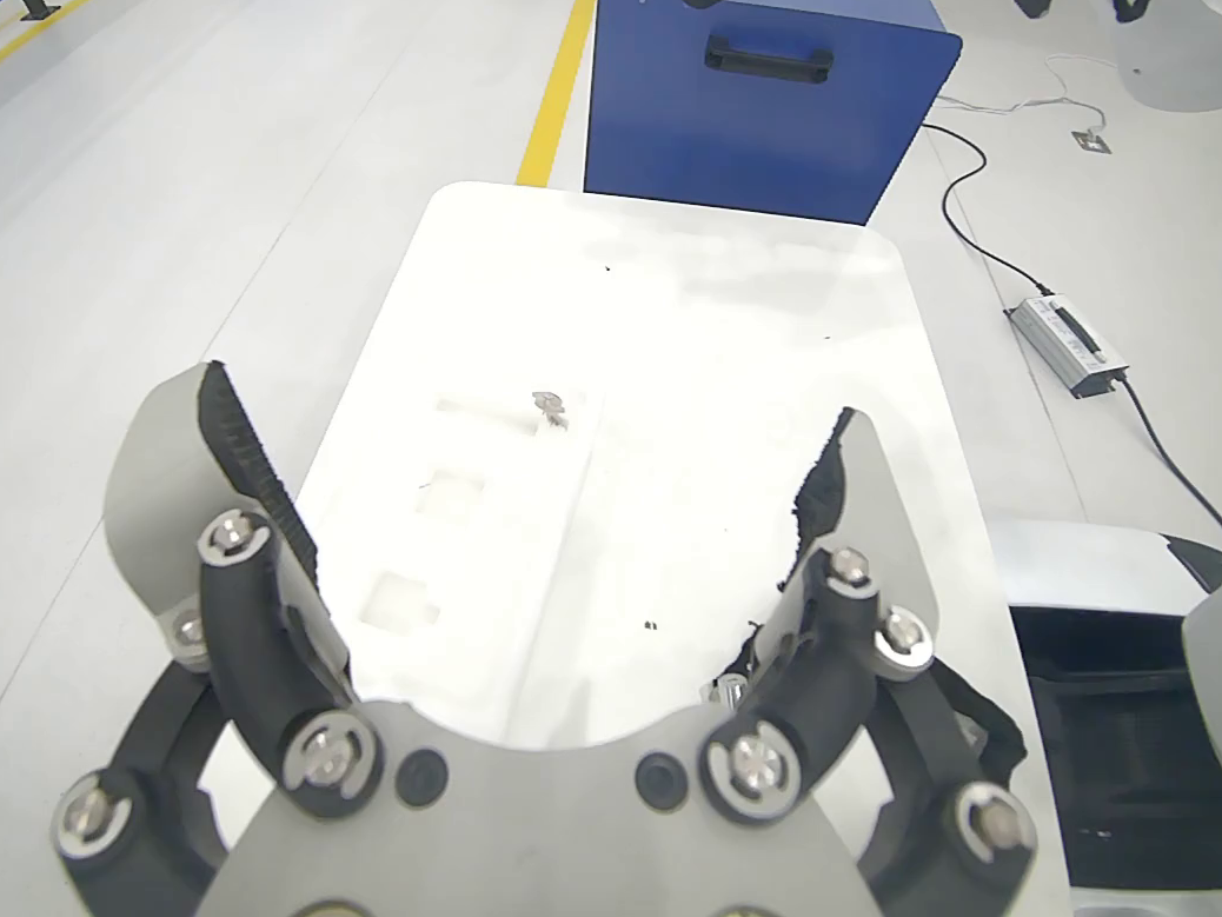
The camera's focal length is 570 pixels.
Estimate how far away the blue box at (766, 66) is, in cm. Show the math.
Real span ~ 40.6 cm
Endpoints: (596, 22), (927, 108)
Span in the image = sqrt((927 - 596)**2 + (108 - 22)**2) = 342 px
Distance from the camera = focal length * real span / span in the image = 570 * 40.6 / 342 = 67.7 cm
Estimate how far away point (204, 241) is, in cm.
156.7
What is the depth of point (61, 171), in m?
1.768
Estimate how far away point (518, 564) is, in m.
0.418
